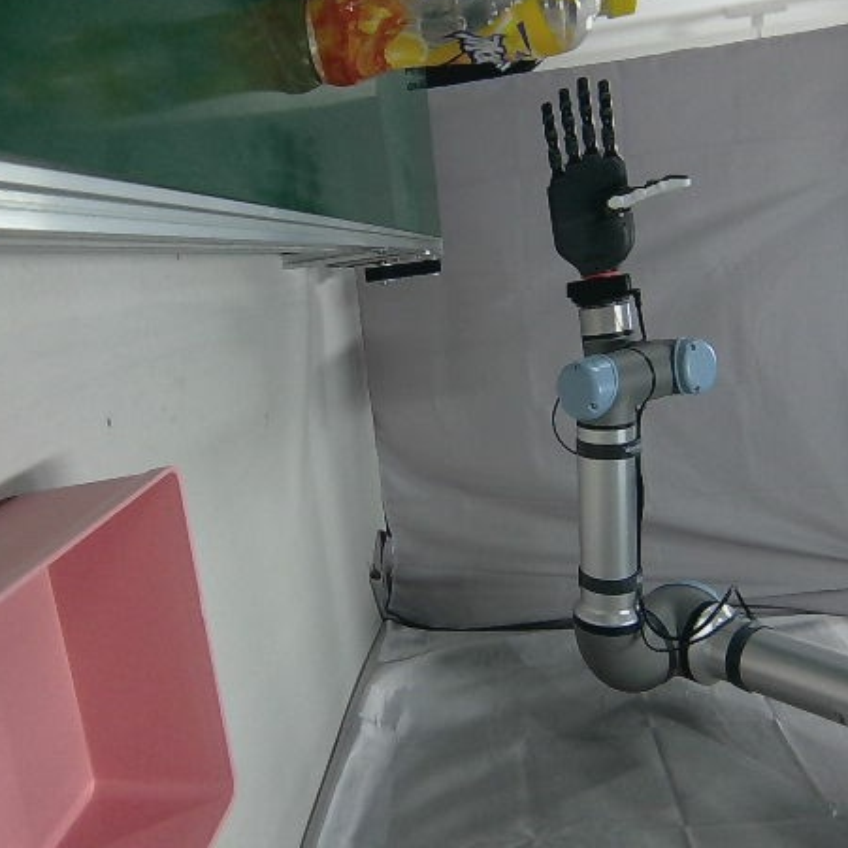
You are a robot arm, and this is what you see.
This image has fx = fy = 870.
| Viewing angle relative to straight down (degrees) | 81 |
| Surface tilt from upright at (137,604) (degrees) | 0 |
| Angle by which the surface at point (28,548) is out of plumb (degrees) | 3 |
